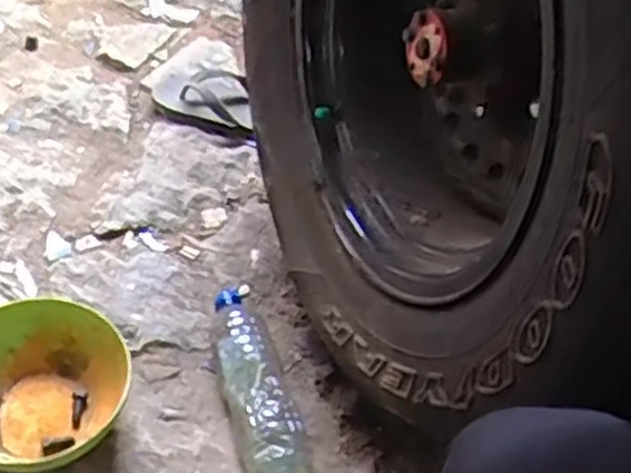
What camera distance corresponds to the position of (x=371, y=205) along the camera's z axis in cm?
80.7

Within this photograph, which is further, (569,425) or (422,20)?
(422,20)

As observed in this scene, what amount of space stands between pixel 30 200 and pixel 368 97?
48.4 centimetres

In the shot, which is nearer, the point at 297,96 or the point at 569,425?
the point at 569,425

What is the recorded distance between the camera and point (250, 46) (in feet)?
3.072

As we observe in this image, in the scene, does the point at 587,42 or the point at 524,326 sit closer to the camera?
the point at 587,42

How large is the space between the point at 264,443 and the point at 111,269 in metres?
0.315

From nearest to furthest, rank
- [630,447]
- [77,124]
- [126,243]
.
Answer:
[630,447] → [126,243] → [77,124]

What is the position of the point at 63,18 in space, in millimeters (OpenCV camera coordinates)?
(-418, -364, 1363)

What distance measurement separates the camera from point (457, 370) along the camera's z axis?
24.65 inches

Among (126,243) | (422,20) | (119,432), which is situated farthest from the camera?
(126,243)

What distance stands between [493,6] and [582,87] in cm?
20.7

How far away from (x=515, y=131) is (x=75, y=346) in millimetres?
497

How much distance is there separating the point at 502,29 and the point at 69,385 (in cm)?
55.5

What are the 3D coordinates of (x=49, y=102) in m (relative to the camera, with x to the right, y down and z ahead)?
(-0.384, -0.194, 1.182)

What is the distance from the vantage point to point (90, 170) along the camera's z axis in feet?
3.654

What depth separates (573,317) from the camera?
0.488 metres

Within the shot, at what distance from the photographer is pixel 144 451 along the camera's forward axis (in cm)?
83.4

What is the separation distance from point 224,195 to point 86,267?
21.4 cm

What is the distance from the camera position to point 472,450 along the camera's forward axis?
45.5 cm

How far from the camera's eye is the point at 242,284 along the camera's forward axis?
1.012 m

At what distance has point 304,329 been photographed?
0.967 m

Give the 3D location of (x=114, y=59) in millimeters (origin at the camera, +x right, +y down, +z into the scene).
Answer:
(-313, -276, 1284)
